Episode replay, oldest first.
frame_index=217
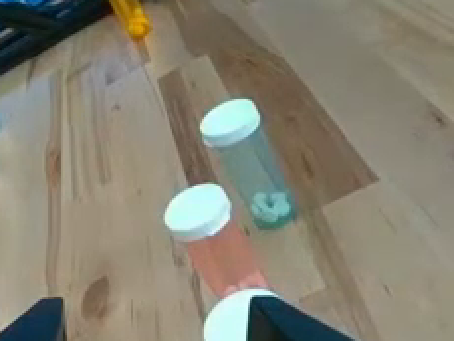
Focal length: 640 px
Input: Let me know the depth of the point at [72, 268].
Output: 14.2 inches
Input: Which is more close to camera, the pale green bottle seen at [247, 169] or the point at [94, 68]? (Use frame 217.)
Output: the pale green bottle seen at [247, 169]
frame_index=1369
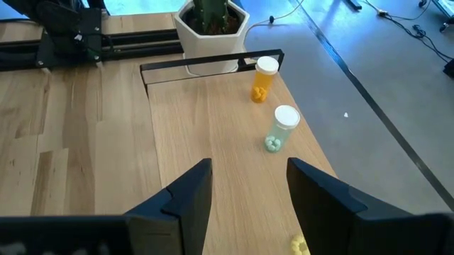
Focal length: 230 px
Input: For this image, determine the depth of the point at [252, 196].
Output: 9.5 inches
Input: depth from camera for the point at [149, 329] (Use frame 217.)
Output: 11.7 inches
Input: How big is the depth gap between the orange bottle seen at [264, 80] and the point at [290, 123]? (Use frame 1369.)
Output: 2.3 inches
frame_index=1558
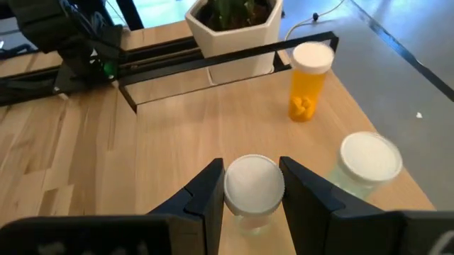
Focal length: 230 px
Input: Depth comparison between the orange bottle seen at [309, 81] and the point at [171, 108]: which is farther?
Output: the point at [171, 108]
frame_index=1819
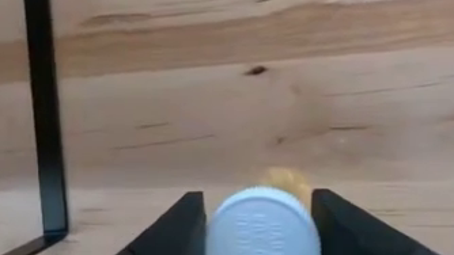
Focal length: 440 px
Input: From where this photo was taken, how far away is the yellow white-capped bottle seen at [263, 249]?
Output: 3.7 inches
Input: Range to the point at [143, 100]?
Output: 6.7 inches
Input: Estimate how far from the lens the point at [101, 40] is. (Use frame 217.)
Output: 25.0 inches
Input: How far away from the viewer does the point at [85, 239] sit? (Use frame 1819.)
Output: 6.9 inches
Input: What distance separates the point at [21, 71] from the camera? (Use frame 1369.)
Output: 18.9 inches
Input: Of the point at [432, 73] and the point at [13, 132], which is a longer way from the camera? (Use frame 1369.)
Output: the point at [432, 73]
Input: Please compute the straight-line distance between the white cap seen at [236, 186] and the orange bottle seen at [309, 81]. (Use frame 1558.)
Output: 4.0 inches
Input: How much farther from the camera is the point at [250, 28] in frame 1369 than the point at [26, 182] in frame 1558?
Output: 70.1 inches
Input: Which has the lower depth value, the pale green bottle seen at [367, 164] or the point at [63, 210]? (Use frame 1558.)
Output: the pale green bottle seen at [367, 164]
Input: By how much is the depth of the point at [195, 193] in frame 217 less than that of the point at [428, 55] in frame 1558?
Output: 54.5 inches
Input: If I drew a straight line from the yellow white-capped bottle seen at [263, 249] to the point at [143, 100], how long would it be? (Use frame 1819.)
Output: 3.7 inches
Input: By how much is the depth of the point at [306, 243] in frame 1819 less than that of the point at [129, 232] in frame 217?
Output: 10.8 inches
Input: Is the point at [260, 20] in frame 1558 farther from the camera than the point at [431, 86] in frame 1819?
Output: yes
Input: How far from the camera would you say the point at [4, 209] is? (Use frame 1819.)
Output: 7.1 inches
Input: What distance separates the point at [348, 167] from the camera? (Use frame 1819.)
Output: 6.2 inches
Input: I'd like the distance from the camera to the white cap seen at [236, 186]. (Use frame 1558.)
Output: 3.7 inches
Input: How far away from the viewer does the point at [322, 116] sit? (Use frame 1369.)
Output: 64.4 inches
